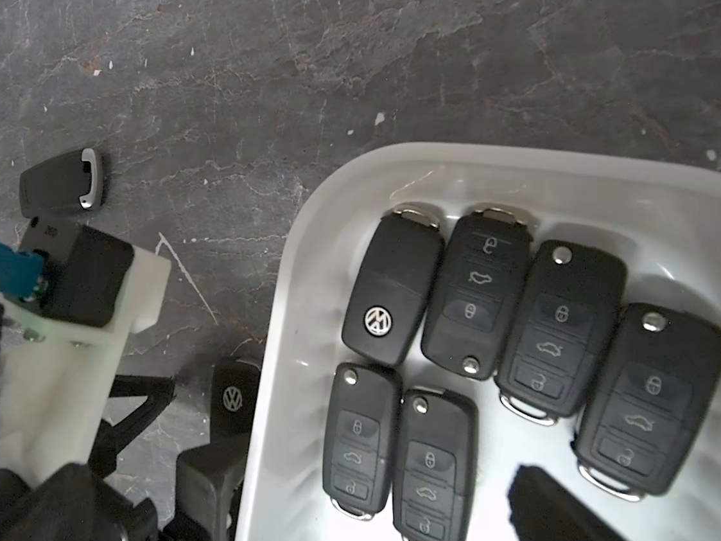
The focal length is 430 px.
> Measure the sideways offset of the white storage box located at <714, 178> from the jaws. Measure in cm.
10.8 centimeters right
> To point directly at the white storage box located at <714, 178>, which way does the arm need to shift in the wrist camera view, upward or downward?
Up
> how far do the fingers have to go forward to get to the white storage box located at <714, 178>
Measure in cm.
4.8 centimeters
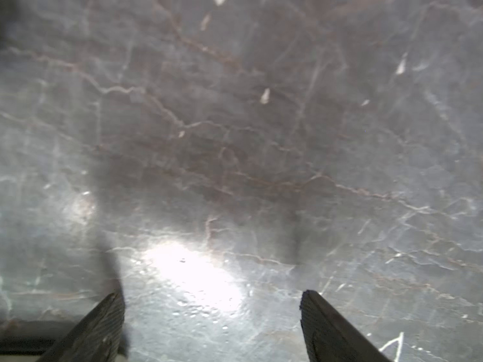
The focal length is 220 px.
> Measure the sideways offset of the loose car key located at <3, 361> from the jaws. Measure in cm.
8.7 centimeters left
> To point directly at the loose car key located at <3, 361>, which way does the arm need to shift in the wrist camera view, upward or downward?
Down
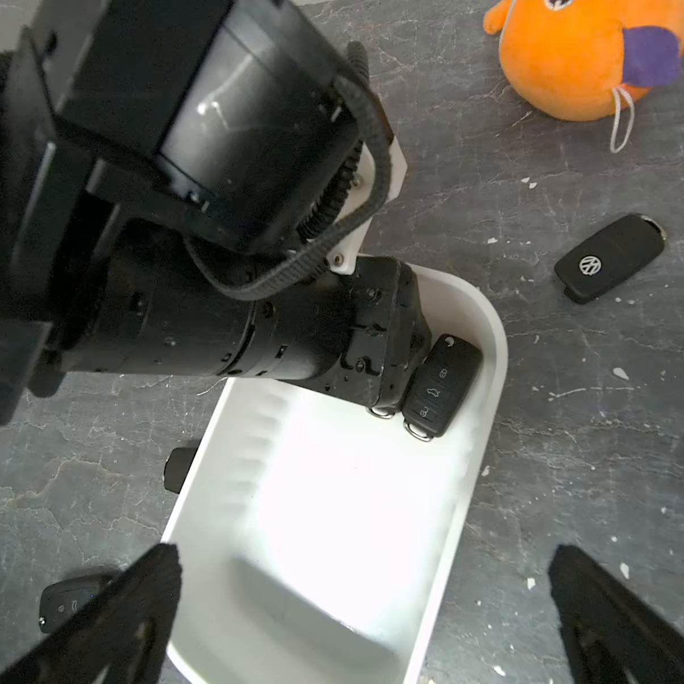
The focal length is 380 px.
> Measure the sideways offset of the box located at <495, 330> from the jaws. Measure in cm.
6.6 centimeters right
